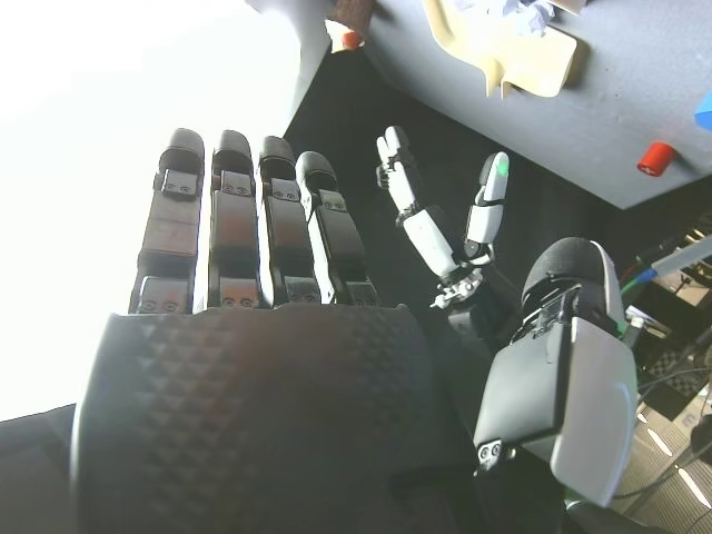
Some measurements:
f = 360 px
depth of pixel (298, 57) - 68.3cm
